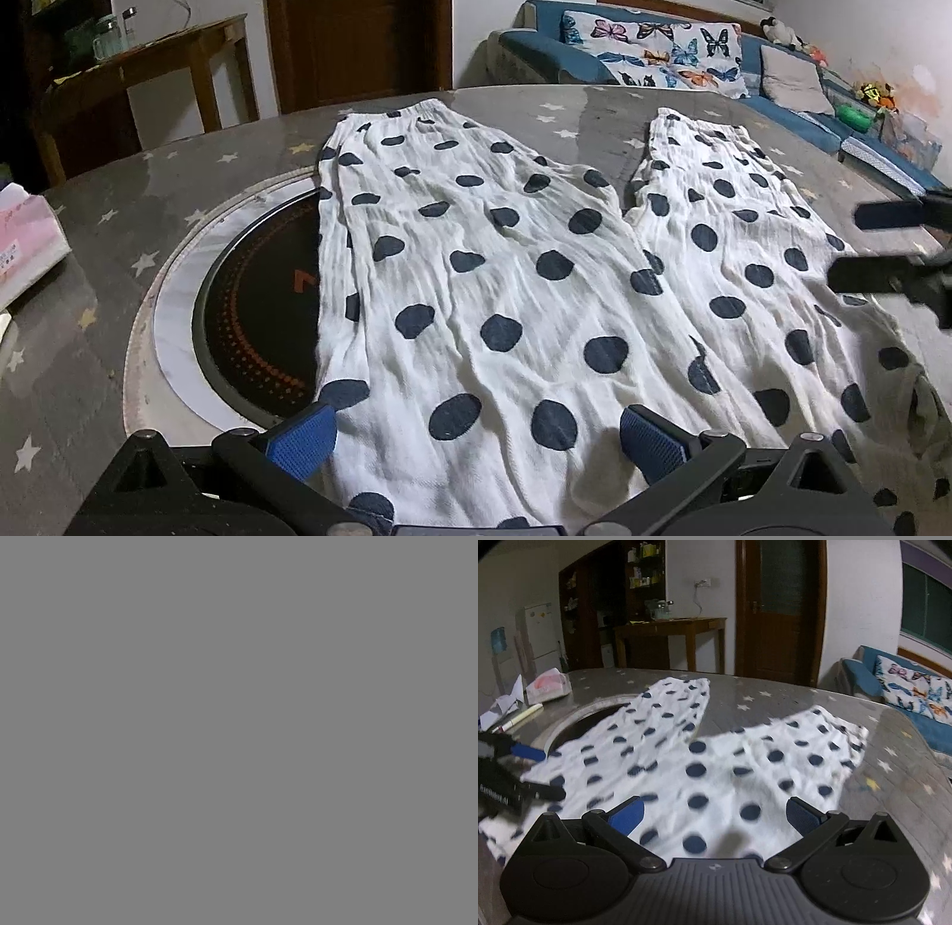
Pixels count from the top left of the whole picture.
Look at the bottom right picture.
<question>Need depth of the spot at pixel (751, 708) from the camera. (Unit: m)</question>
<answer>about 0.39m</answer>
<question>From the camera's viewpoint, is the wooden side table seen at (671, 629) closer in than the trousers seen at (715, 759)?</question>
<answer>no</answer>
<question>Between the pink tissue pack seen at (548, 685) and the spot at pixel (687, 643), what's closest to the camera?</question>
<answer>the pink tissue pack seen at (548, 685)</answer>
<question>camera to the spot at pixel (595, 653) distance pls
(Unit: m)</question>
<answer>about 3.04m</answer>
<question>Depth reading at the spot at pixel (727, 852), in m?</question>
<answer>about 0.17m</answer>
